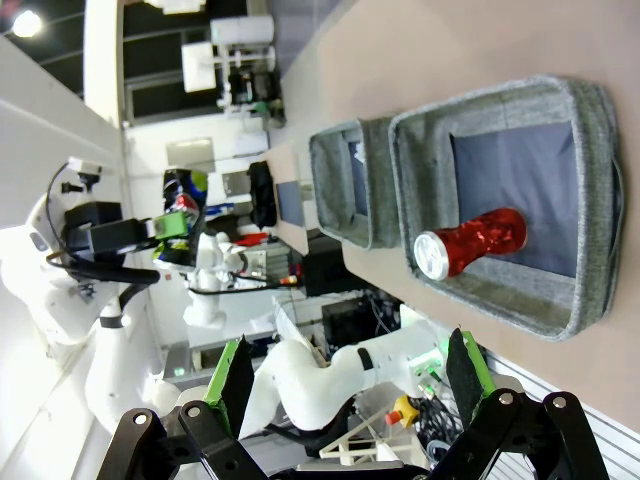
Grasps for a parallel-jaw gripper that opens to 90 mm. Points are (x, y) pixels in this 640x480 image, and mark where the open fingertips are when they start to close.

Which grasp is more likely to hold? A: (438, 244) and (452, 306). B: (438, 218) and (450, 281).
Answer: B

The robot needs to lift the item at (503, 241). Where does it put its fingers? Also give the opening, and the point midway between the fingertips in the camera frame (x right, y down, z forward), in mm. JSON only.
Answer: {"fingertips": [[445, 217], [460, 283]], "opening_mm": 69, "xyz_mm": [139, 2, 358]}

